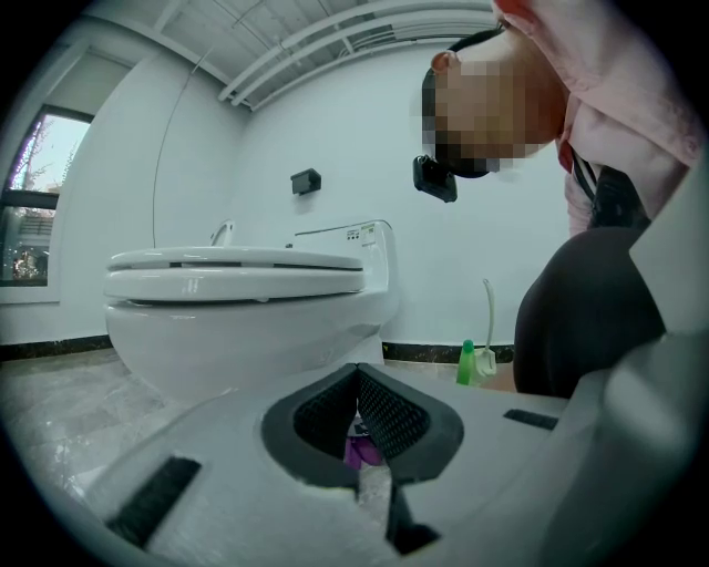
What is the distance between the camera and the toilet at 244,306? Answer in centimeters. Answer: 13.0
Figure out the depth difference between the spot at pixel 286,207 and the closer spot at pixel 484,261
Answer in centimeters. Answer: 42.8
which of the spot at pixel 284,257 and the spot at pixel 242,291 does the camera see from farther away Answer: spot at pixel 284,257
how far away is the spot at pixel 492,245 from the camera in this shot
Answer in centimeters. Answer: 64.4
